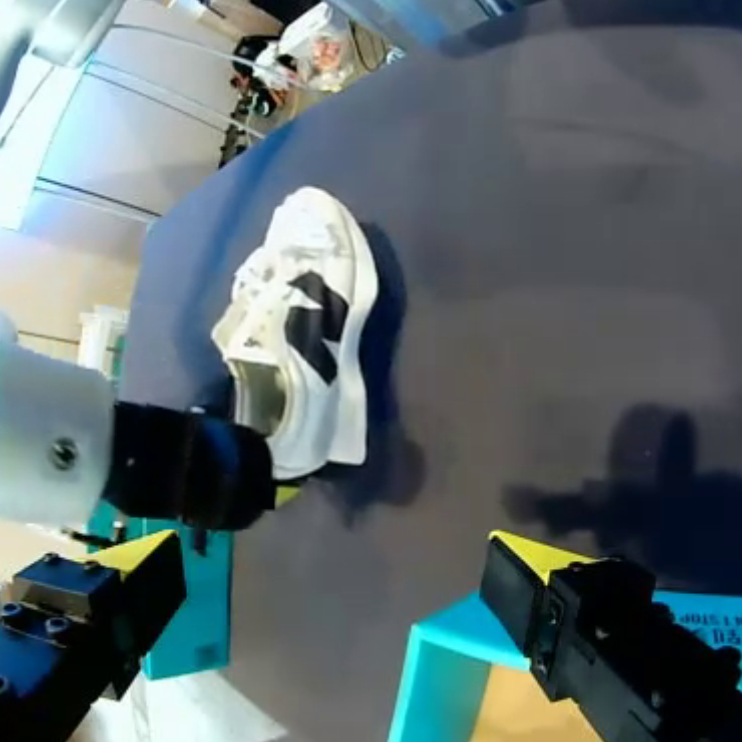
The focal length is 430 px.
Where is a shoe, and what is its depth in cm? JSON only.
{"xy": [287, 337], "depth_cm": 33.7}
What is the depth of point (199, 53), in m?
2.193
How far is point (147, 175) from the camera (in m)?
2.115
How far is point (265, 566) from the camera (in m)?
0.523
